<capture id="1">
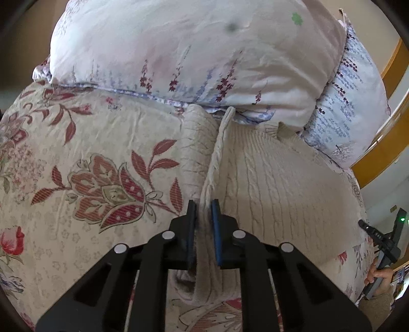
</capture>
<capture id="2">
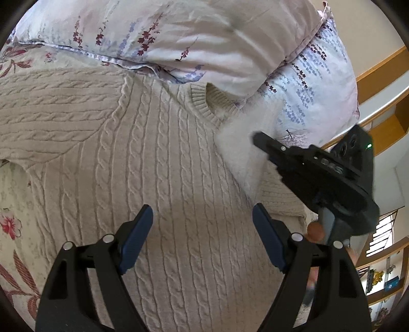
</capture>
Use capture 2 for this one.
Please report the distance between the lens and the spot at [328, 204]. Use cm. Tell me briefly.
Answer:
I'd say 12.3 centimeters.
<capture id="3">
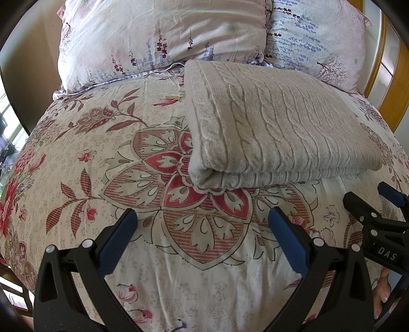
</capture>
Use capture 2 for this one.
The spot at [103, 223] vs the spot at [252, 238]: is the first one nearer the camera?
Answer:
yes
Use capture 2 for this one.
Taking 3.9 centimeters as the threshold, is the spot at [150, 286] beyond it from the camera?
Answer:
yes
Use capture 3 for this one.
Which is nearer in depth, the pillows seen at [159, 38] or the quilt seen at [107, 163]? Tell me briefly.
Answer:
Pretty sure it's the quilt.
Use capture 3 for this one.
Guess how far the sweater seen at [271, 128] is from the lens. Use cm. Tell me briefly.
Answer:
Approximately 11.9 centimeters.
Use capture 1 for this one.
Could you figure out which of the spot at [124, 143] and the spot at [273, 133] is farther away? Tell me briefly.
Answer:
the spot at [273, 133]
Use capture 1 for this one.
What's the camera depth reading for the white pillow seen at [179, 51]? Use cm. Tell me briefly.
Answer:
Depth: 14.1 centimeters.
